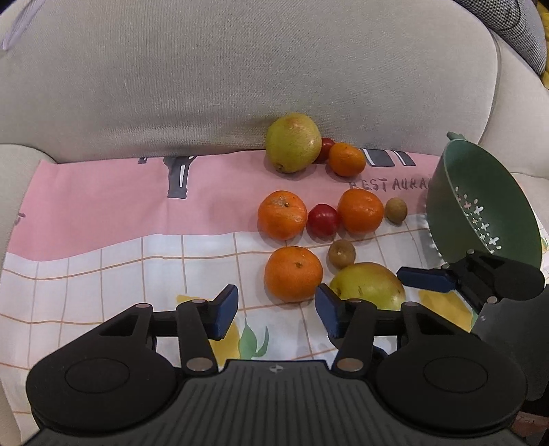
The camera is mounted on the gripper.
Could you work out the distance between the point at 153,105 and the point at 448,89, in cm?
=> About 39.3 centimetres
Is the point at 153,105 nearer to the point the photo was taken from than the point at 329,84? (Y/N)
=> Y
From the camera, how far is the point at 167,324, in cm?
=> About 8.7 centimetres
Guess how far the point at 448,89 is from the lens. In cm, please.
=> About 28.2 centimetres
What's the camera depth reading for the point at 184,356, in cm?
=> About 6.3 centimetres
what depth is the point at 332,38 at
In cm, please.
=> About 20.8 centimetres
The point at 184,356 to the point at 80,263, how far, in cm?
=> About 17.2 centimetres
